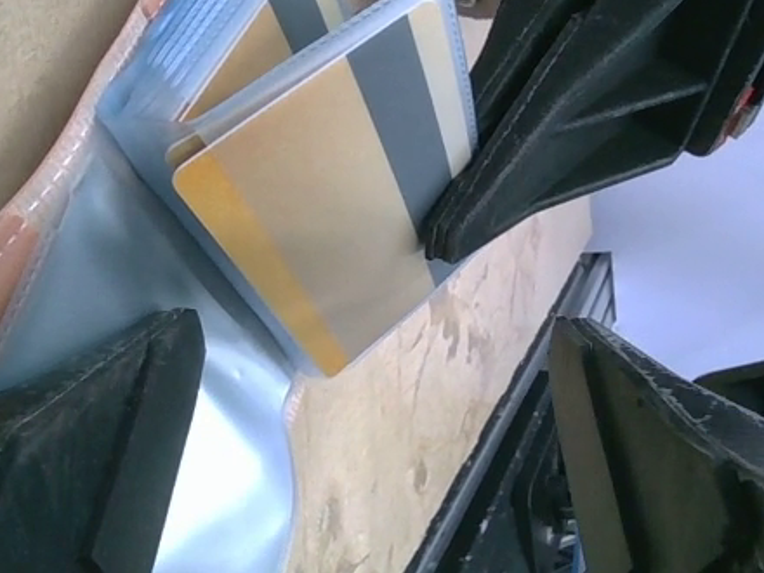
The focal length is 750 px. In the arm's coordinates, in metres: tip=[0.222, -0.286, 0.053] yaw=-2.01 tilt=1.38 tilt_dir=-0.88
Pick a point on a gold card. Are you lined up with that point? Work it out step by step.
Gold card: at (315, 221)
Spot straight below the gripper: (281, 331)
Offset right in the image ~ -0.009 m (measured parallel to the ground, though from here the point appears right of the landing spot)
Offset up in the image ~ 0.020 m
Image right, in the arm's axes = (cos(yaw), sin(yaw)) = (cos(-2.01), sin(-2.01)) = (-0.425, -0.905)
Image up, in the arm's axes = (-sin(yaw), cos(yaw)) = (0.905, -0.425)
Move = offset right * image right + offset up * image up = -0.009 * (-0.425, -0.905) + 0.020 * (0.905, -0.425) = (0.022, 0.000) m
New position = tip + move = (0.222, -0.286) + (0.022, 0.000) = (0.244, -0.286) m
Distance to move = sqrt(0.022**2 + 0.000**2) = 0.022 m
Lined up (within 0.02 m)? 0.022 >= 0.02, so no
